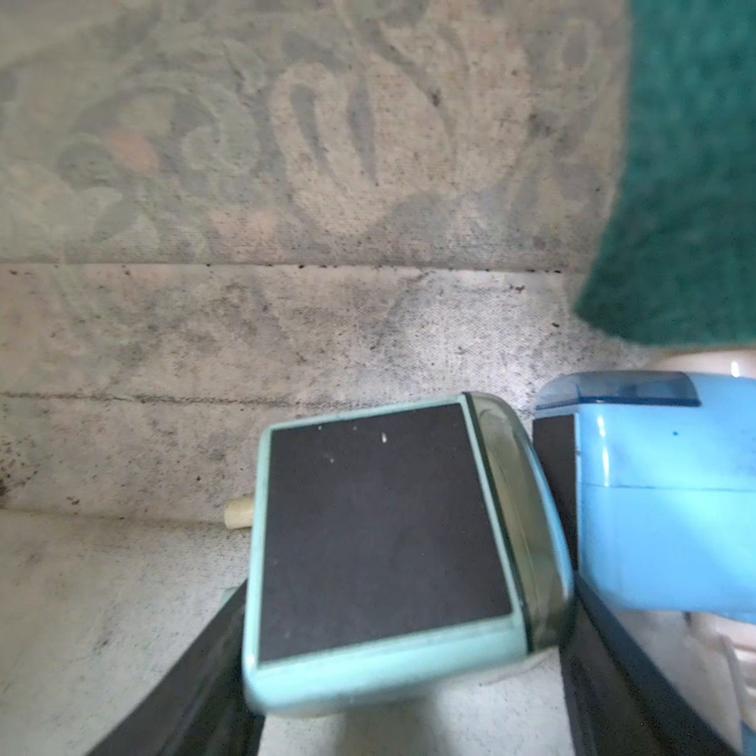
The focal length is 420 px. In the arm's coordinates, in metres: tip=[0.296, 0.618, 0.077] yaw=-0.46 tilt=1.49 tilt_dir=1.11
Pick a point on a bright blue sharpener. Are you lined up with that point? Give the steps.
Bright blue sharpener: pixel (715, 445)
Going straight down, the gripper lands at: (422, 612)
Error right in the picture ≈ 0.071 m
Error up in the picture ≈ 0.025 m
Picture right, in the arm's axes = (cos(yaw), sin(yaw)) = (cos(-0.46), sin(-0.46)) = (0.896, -0.444)
Picture up, in the arm's axes = (-sin(yaw), cos(yaw)) = (0.444, 0.896)
Move = error right × picture right + error up × picture up = 0.071 × (0.896, -0.444) + 0.025 × (0.444, 0.896) = (0.075, -0.009) m
Target = tip + move = (0.296, 0.618) + (0.075, -0.009) = (0.371, 0.609) m
Distance to move = √(0.075² + (-0.009)²) = 0.076 m
Lined up (within 0.02 m)? 0.076 ≥ 0.02, so no
